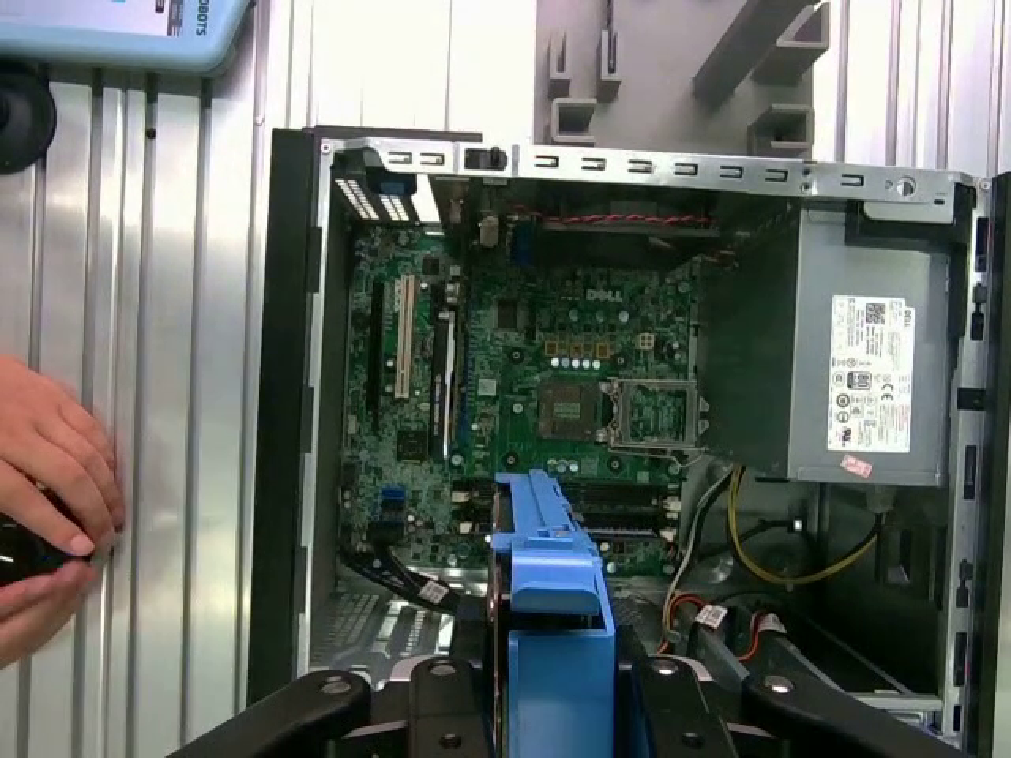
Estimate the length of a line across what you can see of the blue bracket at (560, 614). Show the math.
Actual span ≈ 2.0 cm
Edges: (514, 618), (610, 610)
Span in pixels = √((610 - 514)² + (618 - 610)²) = 96 px
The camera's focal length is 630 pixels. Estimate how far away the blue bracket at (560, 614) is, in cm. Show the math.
Distance = focal length × actual span / span in pixels = 630 × 2.0 / 96 = 13.1 cm
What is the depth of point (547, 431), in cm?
44.8
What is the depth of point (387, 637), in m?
0.366
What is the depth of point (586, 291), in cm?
45.1
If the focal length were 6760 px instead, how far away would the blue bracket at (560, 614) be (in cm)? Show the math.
Distance = focal length × actual span / span in pixels = 6760 × 2.0 / 96 = 140.8 cm
